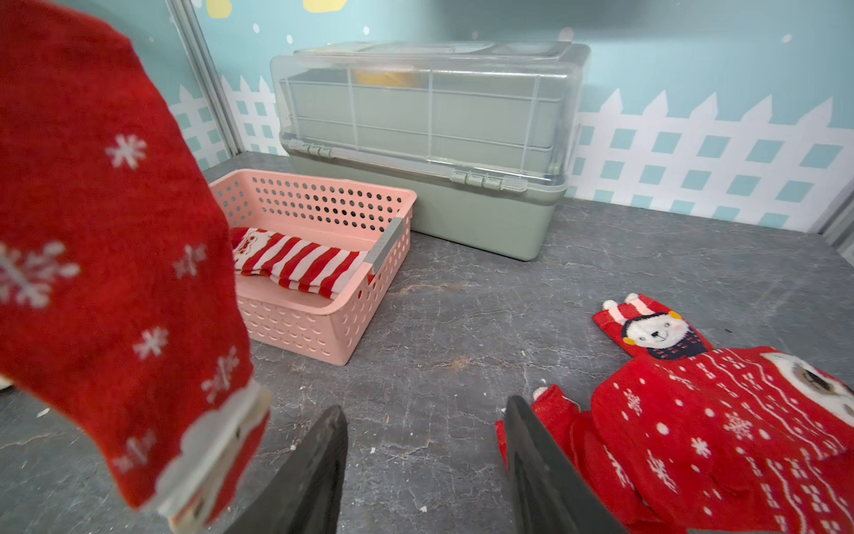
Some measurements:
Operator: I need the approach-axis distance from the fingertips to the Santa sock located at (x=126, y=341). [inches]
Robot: 0.7 in.
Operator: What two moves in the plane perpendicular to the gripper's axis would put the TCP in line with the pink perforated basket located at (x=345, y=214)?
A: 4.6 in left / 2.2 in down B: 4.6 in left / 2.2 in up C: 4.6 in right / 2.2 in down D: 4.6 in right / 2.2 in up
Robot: A
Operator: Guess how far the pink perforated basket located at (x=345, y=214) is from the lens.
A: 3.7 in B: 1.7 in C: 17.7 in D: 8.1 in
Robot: C
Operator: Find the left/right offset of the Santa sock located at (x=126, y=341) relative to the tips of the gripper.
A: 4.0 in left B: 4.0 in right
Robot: A
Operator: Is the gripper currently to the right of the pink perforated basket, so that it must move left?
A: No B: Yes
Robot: B
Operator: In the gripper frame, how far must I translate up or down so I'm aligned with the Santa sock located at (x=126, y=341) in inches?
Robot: 0.7 in up.
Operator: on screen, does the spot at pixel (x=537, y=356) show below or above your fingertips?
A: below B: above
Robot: B
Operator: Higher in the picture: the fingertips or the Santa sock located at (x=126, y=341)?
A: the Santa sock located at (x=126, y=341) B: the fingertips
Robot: A
